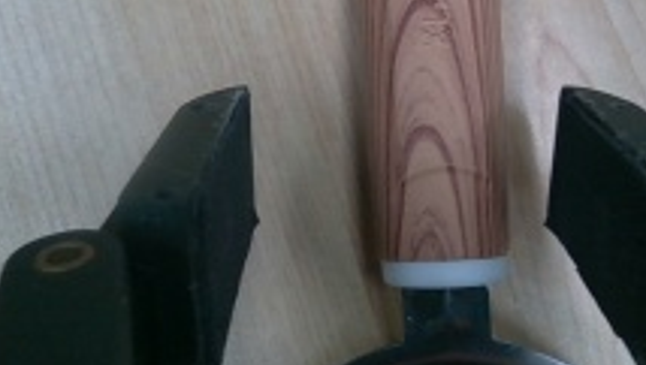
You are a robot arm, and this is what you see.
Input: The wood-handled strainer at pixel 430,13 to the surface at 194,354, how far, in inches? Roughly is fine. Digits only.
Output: 2
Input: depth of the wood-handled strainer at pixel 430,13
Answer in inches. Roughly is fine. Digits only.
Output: 4
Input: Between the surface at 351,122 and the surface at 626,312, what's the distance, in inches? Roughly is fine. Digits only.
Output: 2
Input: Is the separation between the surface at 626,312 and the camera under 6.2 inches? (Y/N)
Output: Y
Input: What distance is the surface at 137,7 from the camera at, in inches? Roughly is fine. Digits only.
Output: 5
